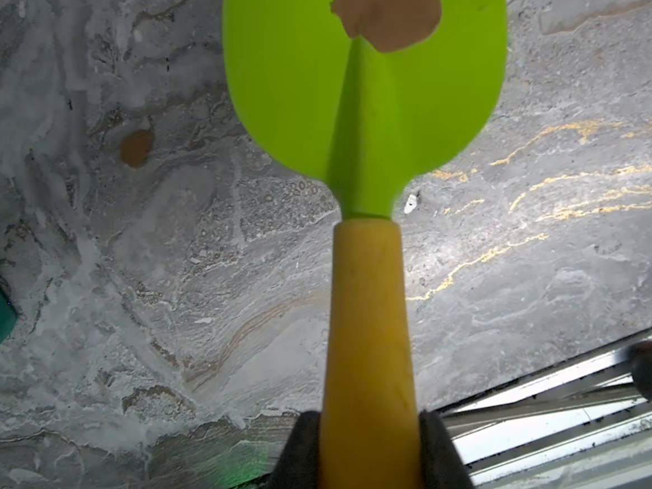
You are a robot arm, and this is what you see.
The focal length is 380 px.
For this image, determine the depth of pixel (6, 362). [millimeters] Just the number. 300
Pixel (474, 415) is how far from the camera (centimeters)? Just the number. 23.2
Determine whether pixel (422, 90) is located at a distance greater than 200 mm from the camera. No
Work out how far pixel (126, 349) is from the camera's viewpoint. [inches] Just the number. 10.8
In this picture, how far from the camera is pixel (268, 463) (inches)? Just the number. 11.1
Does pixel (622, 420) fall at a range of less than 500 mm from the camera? Yes
